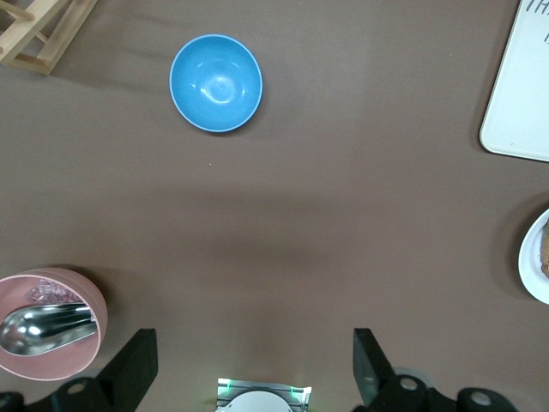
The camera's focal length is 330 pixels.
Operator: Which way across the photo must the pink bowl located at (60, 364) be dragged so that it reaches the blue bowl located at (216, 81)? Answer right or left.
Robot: Right
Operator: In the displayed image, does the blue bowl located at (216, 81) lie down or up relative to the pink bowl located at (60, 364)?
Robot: Up
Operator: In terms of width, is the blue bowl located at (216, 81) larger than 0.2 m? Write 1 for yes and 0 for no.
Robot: 0
